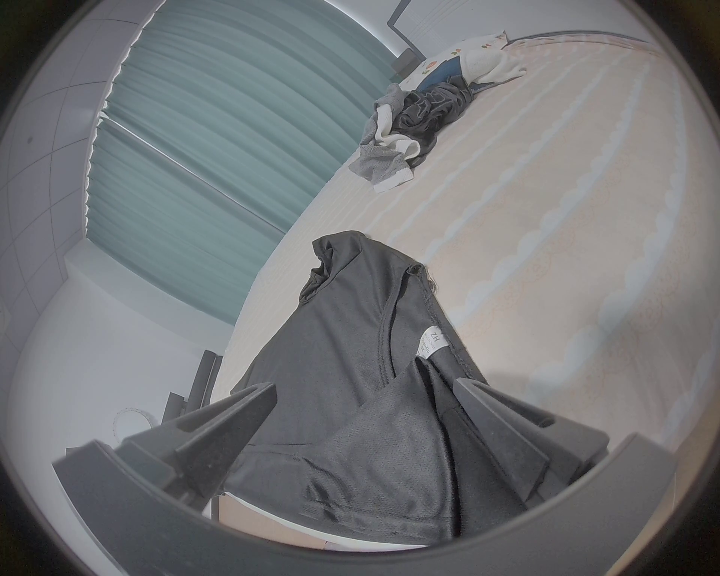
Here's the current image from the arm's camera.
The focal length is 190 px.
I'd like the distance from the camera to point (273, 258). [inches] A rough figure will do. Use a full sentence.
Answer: Point (273, 258) is at a depth of 49 inches.
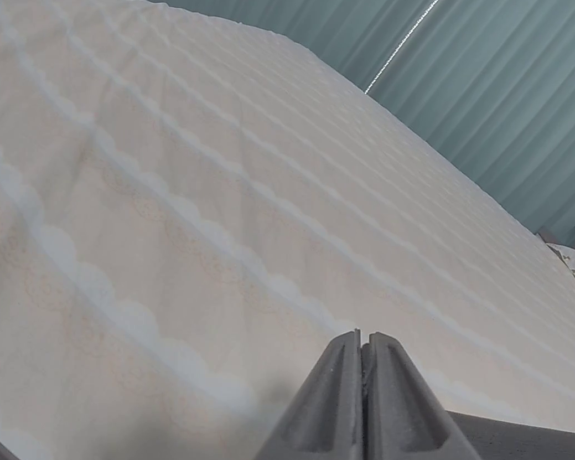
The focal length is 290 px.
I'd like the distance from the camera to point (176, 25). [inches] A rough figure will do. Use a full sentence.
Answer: Point (176, 25) is at a depth of 17 inches.
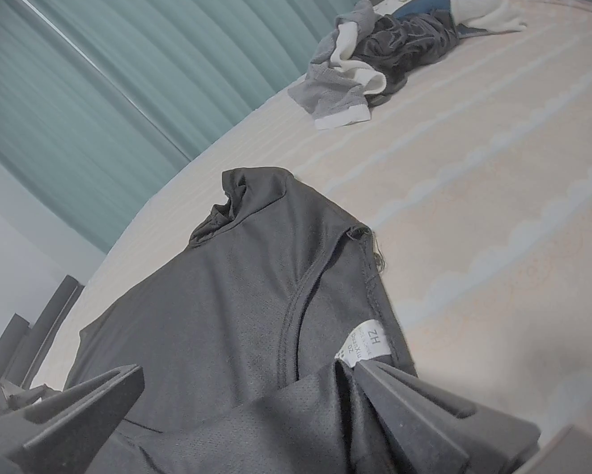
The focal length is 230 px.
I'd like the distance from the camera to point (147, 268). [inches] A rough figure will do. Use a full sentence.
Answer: Point (147, 268) is at a depth of 16 inches.
